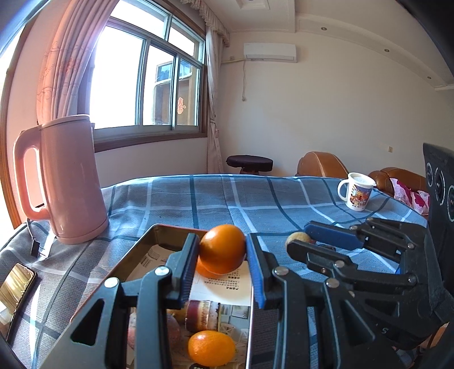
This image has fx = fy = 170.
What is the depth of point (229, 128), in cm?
254.5
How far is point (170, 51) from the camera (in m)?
1.335
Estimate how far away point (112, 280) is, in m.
0.065
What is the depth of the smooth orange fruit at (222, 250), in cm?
12.2
